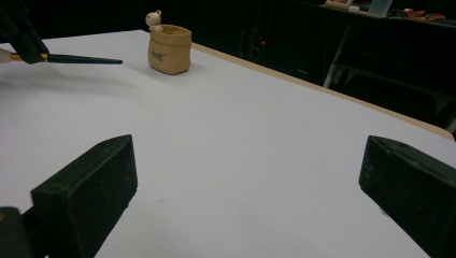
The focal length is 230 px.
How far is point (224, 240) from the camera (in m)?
0.189
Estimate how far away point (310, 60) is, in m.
1.839
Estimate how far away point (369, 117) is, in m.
0.404
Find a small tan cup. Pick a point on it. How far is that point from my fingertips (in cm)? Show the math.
Where the fingertips would meet: at (246, 142), depth ≈ 11.2 cm
Small tan cup: at (170, 43), depth ≈ 41.7 cm
Ahead = object depth - fingertip depth = 41.7 - 11.2 = 30.5 cm
Right of the fingertips ≈ -11.1 cm
Down from the fingertips ≈ -15.9 cm
Distance = √(ahead² + right² + down²) = √(30.5² + (-11.1)² + (-15.9)²) = 36.1 cm
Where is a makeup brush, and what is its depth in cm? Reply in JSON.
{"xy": [74, 58], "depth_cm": 34.9}
